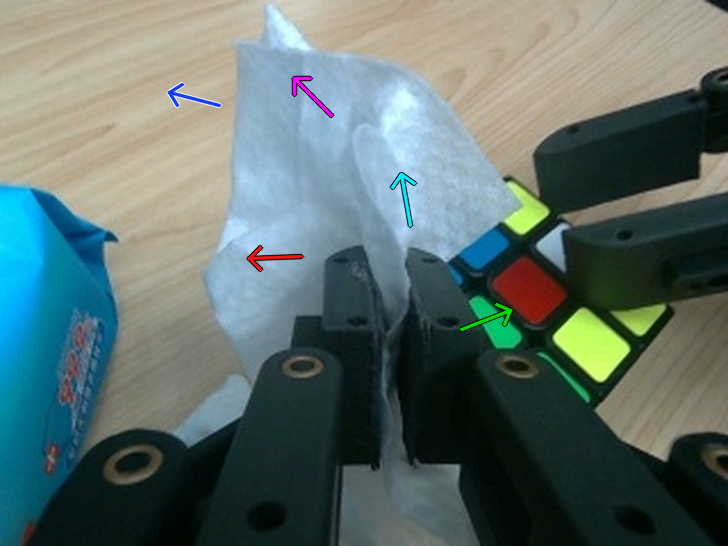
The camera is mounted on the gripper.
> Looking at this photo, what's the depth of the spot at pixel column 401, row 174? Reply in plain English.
I'd say 88 mm.
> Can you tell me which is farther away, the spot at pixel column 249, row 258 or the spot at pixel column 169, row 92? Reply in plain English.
The spot at pixel column 169, row 92 is the farther one.
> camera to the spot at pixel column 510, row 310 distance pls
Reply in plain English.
Close to 117 mm.
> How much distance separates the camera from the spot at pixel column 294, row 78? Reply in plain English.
Looks like 93 mm.
